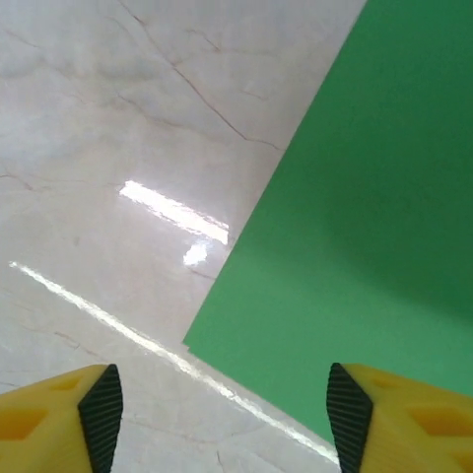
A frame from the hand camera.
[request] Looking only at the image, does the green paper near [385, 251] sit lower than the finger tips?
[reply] no
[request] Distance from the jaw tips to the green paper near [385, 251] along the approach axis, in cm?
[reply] 3.1
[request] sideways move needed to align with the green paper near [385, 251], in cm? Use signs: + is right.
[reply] 4.7
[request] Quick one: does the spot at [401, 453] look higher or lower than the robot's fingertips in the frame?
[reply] lower
